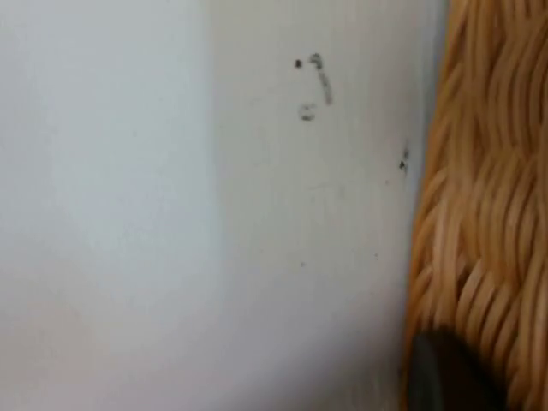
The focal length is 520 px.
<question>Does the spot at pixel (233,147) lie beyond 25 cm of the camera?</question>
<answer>No.</answer>
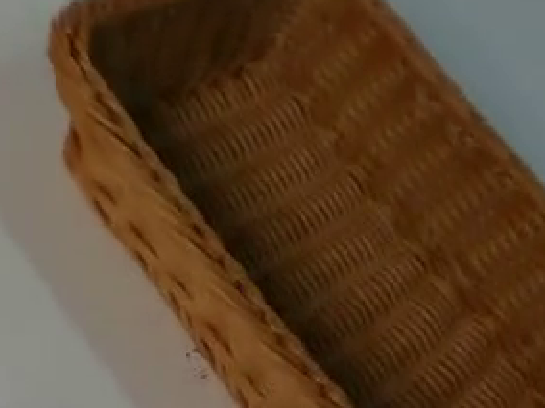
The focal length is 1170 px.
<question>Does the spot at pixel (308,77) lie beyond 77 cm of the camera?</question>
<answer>No.</answer>
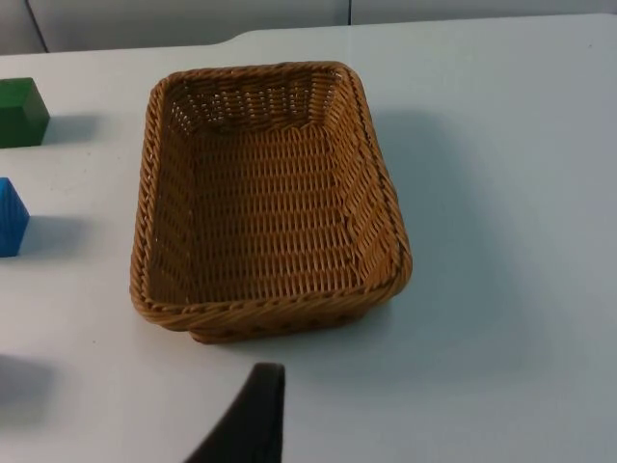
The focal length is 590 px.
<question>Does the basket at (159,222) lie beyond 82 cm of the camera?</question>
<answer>No.</answer>
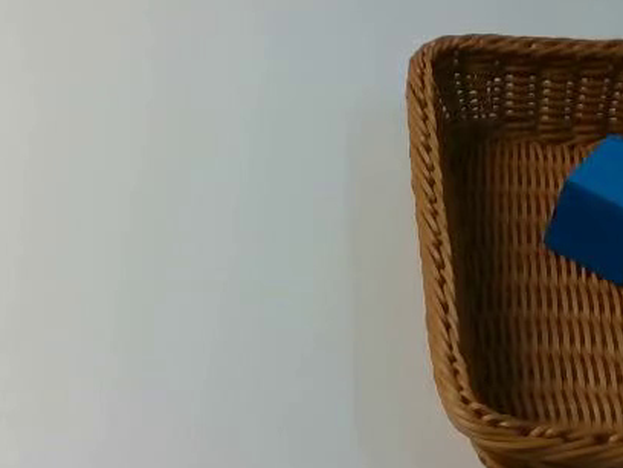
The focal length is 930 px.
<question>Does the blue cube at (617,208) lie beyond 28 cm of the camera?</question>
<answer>Yes.</answer>
